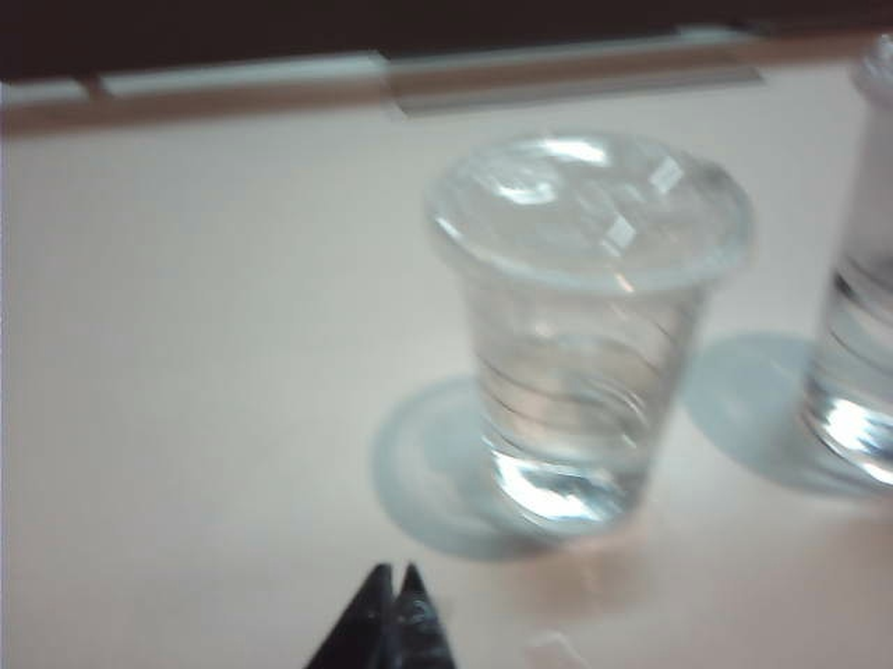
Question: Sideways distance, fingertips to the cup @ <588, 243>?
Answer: 45 millimetres to the right

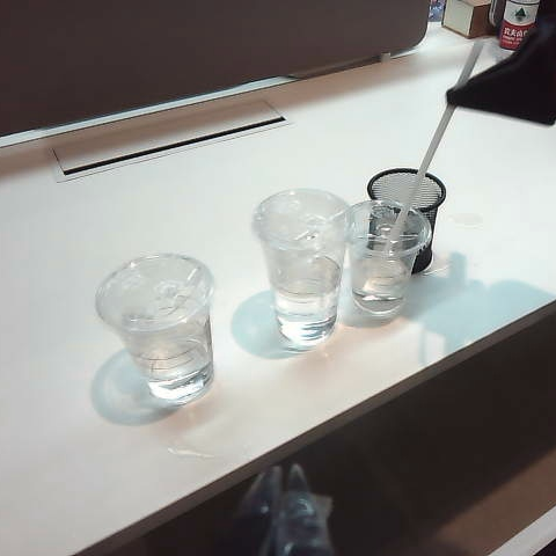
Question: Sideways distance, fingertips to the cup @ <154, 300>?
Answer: 146 millimetres to the left

